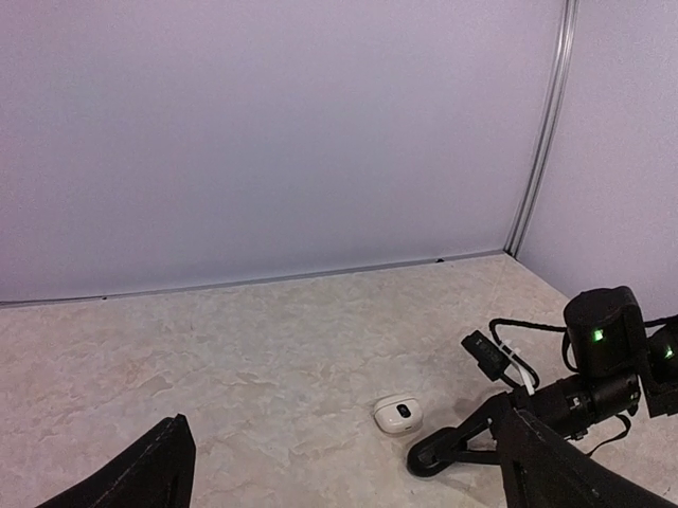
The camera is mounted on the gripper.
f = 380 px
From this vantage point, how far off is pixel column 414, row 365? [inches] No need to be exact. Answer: 19 in from the camera.
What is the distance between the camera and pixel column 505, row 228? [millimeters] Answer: Pixel column 505, row 228 sits about 878 mm away.
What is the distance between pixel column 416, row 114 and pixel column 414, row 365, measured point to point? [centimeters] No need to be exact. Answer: Around 43 cm, point to point.
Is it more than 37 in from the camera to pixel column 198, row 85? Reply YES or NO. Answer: NO
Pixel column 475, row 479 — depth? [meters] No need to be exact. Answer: Approximately 0.33 m.
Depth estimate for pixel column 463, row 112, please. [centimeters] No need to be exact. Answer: Its depth is about 66 cm.
